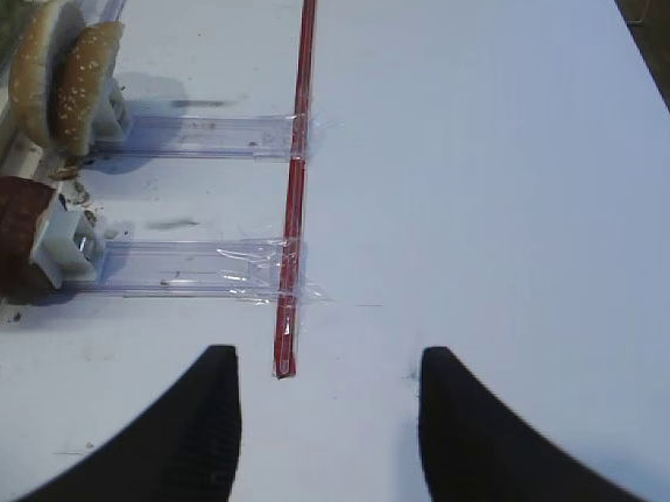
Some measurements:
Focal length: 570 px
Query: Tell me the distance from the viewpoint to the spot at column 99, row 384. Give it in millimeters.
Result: 296
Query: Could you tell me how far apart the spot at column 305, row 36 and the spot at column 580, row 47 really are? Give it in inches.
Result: 8.7
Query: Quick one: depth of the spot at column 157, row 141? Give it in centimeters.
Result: 39.4
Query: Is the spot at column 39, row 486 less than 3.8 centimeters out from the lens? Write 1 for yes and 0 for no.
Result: 0
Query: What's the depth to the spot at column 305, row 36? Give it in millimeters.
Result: 463
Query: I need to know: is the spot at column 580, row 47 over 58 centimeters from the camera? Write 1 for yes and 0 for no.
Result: 0
